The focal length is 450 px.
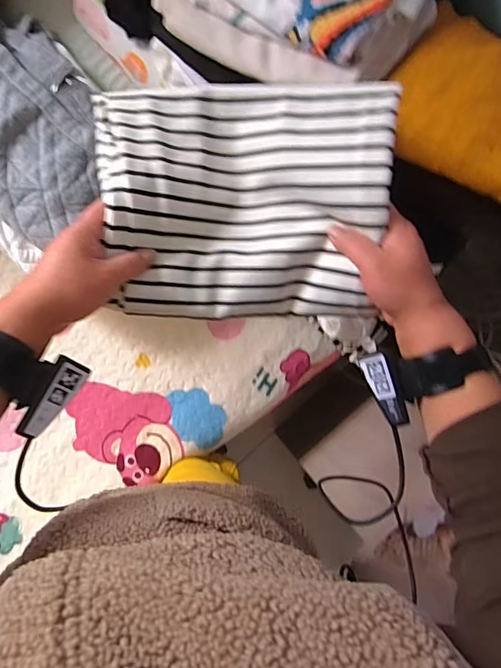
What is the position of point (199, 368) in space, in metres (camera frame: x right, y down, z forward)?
(-0.099, 0.068, 0.884)

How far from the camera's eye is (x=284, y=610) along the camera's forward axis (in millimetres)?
200

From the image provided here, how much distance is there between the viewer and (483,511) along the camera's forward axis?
0.35m

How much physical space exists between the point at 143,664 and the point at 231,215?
358 mm

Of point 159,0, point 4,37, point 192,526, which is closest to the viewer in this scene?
point 192,526

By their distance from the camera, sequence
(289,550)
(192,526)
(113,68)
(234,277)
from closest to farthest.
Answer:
(289,550), (192,526), (234,277), (113,68)

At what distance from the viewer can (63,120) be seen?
677 millimetres

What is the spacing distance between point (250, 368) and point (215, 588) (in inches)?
26.81

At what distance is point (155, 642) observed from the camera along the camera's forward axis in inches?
7.80

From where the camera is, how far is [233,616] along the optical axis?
0.20 m

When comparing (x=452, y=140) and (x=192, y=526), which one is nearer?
(x=192, y=526)

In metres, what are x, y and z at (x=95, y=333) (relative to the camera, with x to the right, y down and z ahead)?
(-0.295, -0.001, 0.864)

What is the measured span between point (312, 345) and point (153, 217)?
54.7 cm

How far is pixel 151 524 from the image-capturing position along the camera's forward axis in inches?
13.97

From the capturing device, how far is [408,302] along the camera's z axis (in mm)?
386

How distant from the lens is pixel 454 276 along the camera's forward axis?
0.92 metres

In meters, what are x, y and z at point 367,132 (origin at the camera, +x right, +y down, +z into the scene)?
(0.100, -0.172, 0.388)

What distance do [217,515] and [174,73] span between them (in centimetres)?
66.0

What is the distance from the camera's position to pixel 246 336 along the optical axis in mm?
889

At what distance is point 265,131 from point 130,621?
39.5 cm

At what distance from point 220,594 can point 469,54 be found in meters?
0.59

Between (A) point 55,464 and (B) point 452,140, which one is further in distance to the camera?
(A) point 55,464

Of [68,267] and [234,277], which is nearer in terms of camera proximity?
[68,267]
